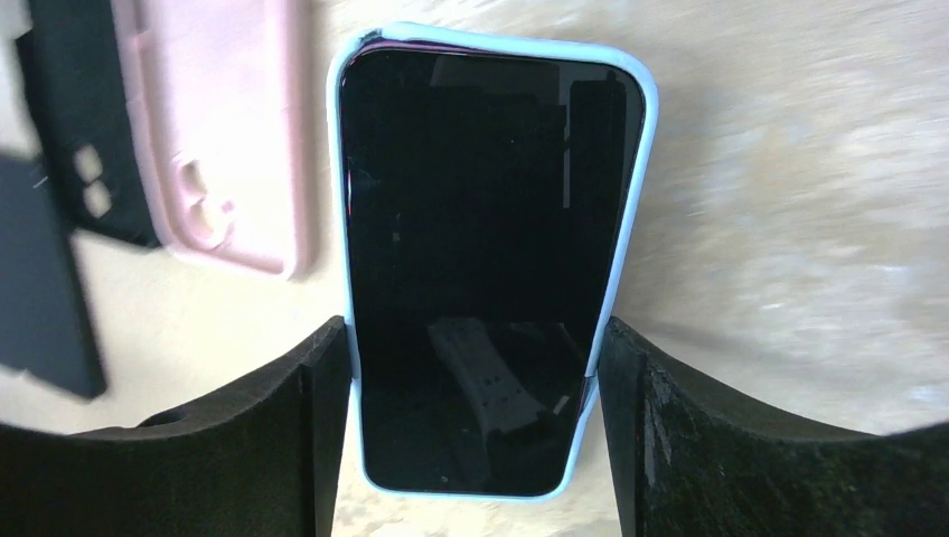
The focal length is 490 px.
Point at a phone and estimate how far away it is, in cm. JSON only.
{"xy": [492, 128], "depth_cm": 10.9}
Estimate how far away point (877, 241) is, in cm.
12.2
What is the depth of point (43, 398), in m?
0.34
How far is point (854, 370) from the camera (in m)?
0.13
